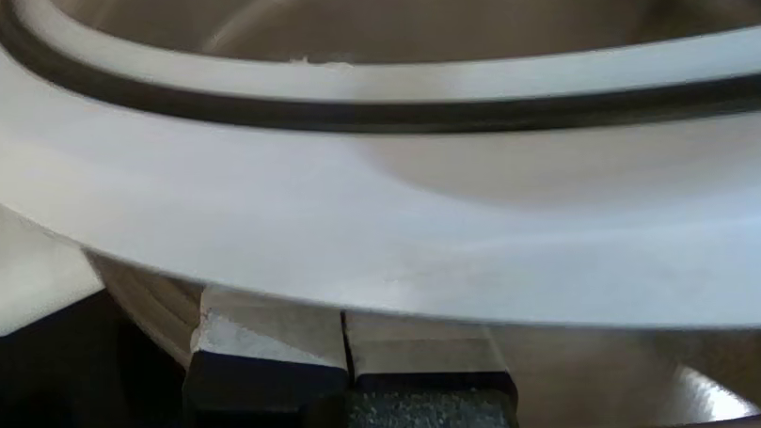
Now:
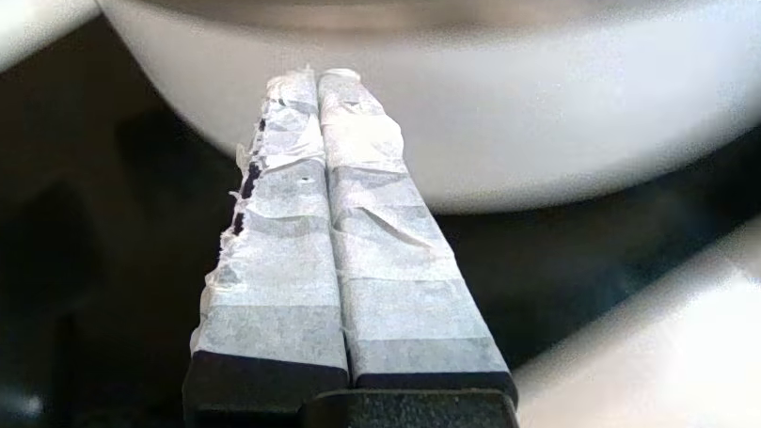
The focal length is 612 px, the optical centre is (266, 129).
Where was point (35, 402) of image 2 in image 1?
out of view
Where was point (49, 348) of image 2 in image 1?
out of view
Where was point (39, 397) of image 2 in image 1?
out of view
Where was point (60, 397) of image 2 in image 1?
out of view
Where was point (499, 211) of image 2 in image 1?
out of view
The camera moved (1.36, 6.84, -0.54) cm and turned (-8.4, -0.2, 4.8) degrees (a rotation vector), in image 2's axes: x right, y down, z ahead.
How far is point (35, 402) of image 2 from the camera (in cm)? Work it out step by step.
In image 1: out of view, so can't triangulate
Estimated depth ~ 22.8 cm
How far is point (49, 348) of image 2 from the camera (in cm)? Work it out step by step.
In image 1: out of view, so can't triangulate
Estimated depth ~ 23.8 cm
